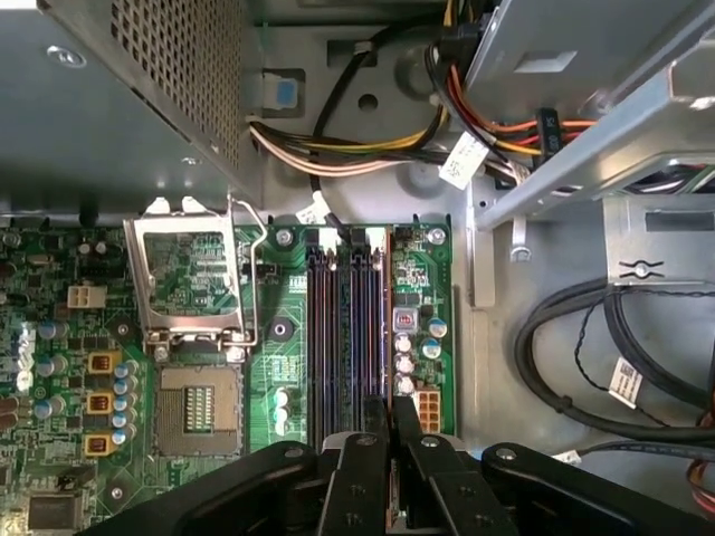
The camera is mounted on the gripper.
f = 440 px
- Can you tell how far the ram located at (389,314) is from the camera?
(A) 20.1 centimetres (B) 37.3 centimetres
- A
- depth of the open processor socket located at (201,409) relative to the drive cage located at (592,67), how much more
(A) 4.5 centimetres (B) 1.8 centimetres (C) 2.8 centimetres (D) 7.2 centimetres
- A
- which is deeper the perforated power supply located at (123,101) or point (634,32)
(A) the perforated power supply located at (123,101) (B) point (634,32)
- B
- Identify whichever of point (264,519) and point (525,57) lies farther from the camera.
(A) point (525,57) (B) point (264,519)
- A
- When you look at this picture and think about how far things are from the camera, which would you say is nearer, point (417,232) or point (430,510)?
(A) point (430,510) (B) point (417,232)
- A
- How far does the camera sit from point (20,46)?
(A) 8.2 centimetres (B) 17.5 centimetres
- A
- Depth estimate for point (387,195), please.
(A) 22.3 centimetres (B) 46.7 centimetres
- A
